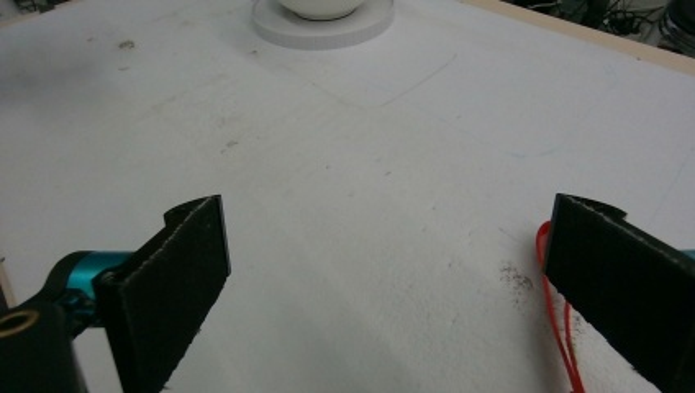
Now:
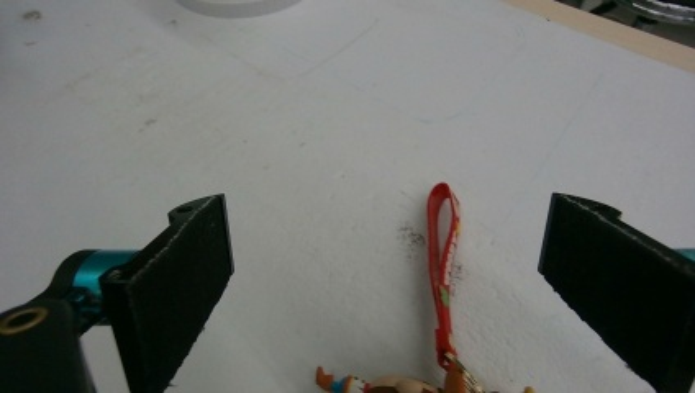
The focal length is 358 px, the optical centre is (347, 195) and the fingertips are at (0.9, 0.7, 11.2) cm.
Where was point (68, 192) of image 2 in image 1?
[150, 208]
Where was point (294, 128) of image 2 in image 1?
[378, 156]
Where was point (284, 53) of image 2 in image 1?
[363, 83]
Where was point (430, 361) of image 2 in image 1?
out of view
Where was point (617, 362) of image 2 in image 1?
out of view
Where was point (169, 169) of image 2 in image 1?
[251, 191]
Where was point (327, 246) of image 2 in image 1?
[422, 282]
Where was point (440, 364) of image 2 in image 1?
out of view
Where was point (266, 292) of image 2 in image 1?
[357, 329]
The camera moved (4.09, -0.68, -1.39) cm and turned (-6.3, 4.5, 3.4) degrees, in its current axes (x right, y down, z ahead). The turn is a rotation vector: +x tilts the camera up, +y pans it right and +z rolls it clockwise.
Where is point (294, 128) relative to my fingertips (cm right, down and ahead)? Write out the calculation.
In image 1: (378, 156)
Lens distortion: small
Without the rotation = (378, 156) rotated by (6.3, -4.5, -3.4) degrees = (347, 115)
Parallax in x = 347 - 294 = 53 px
Pixels from centre = 347 - 347 = 0 px
Depth = (focal length * move right - pixels from centre * move ahead) / parallax = (358 * 4.09 - 0 * (-1.39)) / 53 = (1464.22 - 0) / 53 = 1464.22 / 53 = 27.6 cm
Right of the camera = (x - centre x) * depth / focal length = (294 - 347) * 27.6 / 358 = -4.1 cm
Down from the camera = (y - centre y) * depth / focal length = (128 - 195) * 27.6 / 358 = -5.2 cm
From the fingertips = (right, down, depth) - fingertips = (-4.1, -5.2, 27.6) - (0.9, 0.7, 11.2) = (-5.0, -5.9, 16.4) cm
If I closed now, would that point be between the fingertips? no
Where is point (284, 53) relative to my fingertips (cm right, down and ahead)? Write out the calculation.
In image 1: (363, 83)
Lens distortion: small
Without the rotation = (363, 83) rotated by (6.3, -4.5, -3.4) degrees = (327, 38)
Parallax in x = 327 - 284 = 43 px
Pixels from centre = 327 - 347 = -20 px
Depth = (focal length * move right - pixels from centre * move ahead) / parallax = (358 * 4.09 - (-20) * (-1.39)) / 43 = (1464.22 - 27.8) / 43 = 1436.42 / 43 = 33.4 cm
Right of the camera ~ -5.9 cm
Down from the camera ~ -13.4 cm
From the fingertips = (right, down, depth) - fingertips = (-5.9, -13.4, 33.4) - (0.9, 0.7, 11.2) = (-6.8, -14.1, 22.2) cm
If I closed now, would that point be between the fingertips? no
